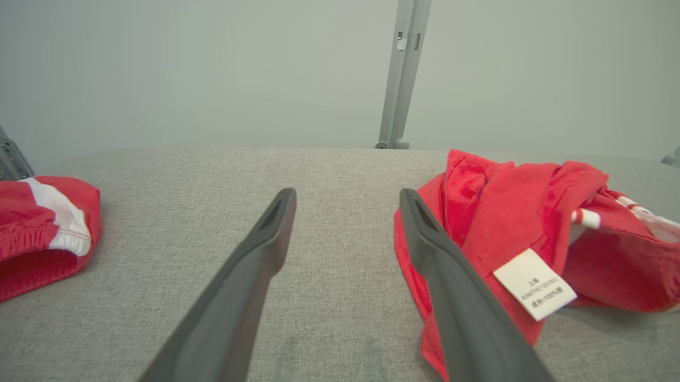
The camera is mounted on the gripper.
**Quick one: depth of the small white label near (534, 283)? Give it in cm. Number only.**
13.2

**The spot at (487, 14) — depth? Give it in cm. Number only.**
55.9

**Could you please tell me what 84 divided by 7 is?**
84 divided by 7 is 12.

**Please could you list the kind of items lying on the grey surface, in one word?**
Clothing

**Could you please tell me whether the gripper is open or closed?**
It is open

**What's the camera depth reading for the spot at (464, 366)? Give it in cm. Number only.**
5.5

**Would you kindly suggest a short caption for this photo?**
Gripper above a grey fabric surface

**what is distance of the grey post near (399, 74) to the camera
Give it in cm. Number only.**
61.5

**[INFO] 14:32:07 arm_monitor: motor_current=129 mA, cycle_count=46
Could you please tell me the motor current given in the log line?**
129 mA

